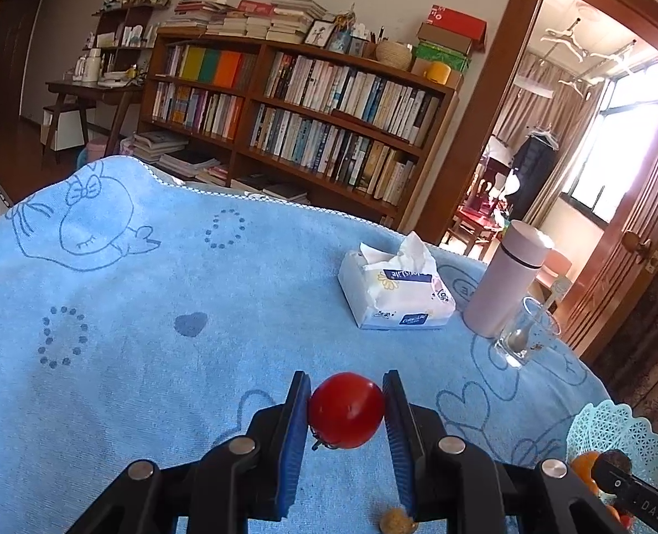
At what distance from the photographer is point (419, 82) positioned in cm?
105.9

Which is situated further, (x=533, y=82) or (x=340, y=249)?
(x=533, y=82)

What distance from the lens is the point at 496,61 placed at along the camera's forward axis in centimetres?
108.5

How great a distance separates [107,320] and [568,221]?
4235 mm

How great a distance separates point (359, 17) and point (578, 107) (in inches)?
168.43

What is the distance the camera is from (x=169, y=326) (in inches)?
11.10

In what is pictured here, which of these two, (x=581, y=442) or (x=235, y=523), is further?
(x=581, y=442)

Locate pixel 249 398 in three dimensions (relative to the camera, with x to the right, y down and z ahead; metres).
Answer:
(-0.065, 0.104, 0.252)

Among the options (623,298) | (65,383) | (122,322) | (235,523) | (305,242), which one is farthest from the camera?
(623,298)

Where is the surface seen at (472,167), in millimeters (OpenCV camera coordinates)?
(590, -424, 1294)

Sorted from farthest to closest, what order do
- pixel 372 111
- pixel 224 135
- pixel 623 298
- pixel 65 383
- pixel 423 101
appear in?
pixel 224 135 → pixel 372 111 → pixel 423 101 → pixel 623 298 → pixel 65 383

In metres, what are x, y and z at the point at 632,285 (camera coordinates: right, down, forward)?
(0.714, 0.026, 0.567)

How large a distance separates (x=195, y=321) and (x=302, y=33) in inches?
53.24

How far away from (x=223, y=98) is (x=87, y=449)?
165.5 cm

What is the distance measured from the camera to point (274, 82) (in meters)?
1.350

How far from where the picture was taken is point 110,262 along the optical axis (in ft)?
1.041

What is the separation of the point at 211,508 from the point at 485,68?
1.525 metres

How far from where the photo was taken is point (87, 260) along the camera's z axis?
0.288 metres

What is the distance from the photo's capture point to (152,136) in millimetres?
1669

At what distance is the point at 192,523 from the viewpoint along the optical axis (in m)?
0.046

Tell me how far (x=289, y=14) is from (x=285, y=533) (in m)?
1.561

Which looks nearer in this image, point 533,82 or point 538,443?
point 538,443

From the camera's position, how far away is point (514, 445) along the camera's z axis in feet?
0.924
